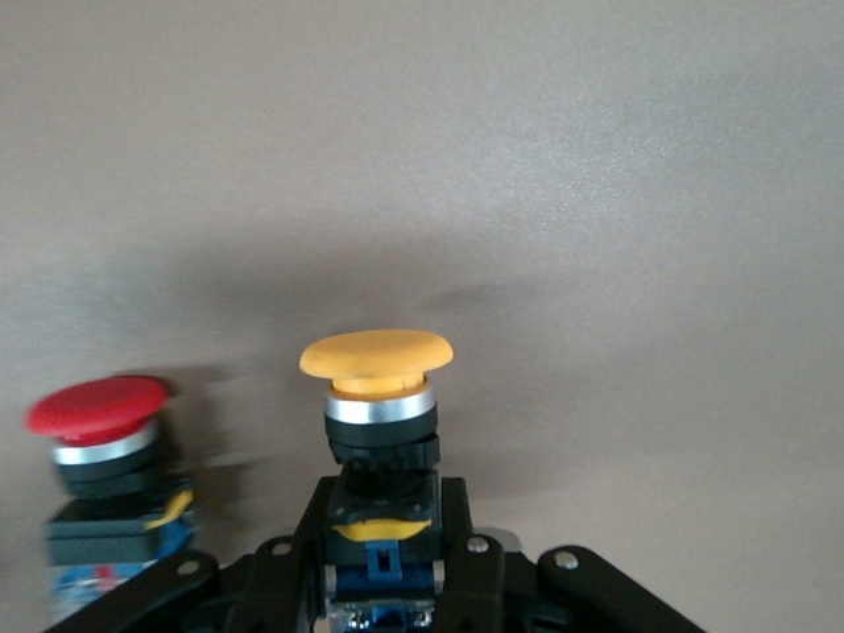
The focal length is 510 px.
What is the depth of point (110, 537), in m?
0.16
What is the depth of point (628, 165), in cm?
17.4
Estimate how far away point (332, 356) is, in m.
0.13
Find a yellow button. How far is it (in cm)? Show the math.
Location: (373, 363)
Edge pixels: (300, 364), (445, 364)
Apparent size = 445 - 300 = 145 px
Physical size ≈ 3.7 cm
Distance from the camera = focal length * physical size / apparent size = 510 * 3.7 / 145 = 13.0 cm
